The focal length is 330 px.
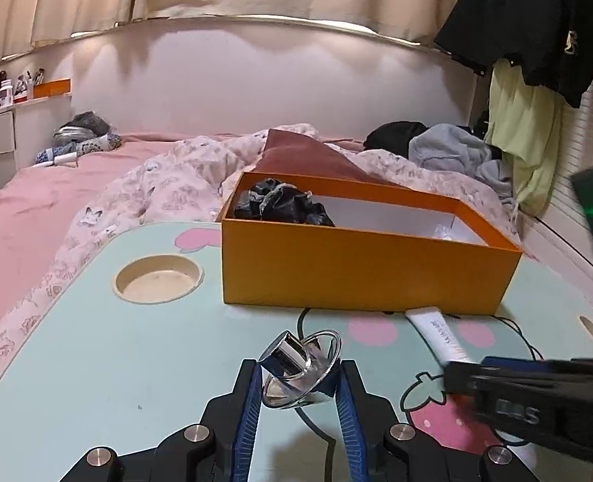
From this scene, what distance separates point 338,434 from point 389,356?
0.235 feet

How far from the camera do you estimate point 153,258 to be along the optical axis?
0.936 ft

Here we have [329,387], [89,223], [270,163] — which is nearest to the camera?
[329,387]

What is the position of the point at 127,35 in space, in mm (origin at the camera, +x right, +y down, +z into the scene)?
(-714, -925, 1082)

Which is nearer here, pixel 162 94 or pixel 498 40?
pixel 498 40

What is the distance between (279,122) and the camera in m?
1.31

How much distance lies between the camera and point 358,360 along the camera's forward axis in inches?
7.65

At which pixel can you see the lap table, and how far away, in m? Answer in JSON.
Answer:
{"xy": [95, 356], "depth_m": 0.170}

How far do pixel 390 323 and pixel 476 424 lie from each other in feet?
0.33

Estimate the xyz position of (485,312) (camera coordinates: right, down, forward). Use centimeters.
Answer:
(16.8, 5.8, 25.2)

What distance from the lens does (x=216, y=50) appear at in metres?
1.16

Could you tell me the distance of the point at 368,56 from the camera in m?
1.18

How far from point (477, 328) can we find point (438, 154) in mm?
1025

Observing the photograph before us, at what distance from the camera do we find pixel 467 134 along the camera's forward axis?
108.4 centimetres

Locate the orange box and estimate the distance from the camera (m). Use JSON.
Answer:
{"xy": [366, 271], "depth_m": 0.224}

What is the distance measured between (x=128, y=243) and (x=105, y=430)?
218 mm

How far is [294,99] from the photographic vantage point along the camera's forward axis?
1.27 meters

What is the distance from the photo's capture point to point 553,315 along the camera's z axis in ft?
0.87

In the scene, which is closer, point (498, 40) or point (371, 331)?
point (371, 331)

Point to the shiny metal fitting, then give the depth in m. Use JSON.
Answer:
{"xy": [300, 370], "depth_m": 0.106}
